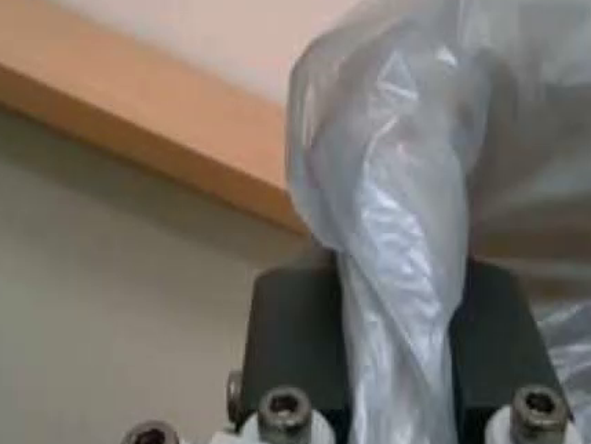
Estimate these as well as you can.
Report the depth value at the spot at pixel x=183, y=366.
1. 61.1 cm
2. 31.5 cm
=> 2.
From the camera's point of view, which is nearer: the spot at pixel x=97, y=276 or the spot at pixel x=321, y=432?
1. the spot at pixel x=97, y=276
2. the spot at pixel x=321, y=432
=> 2.
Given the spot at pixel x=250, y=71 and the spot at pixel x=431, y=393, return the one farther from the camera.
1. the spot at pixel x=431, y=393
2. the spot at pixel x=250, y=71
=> 2.
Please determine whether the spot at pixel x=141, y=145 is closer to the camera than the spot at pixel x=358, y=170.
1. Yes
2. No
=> 2.
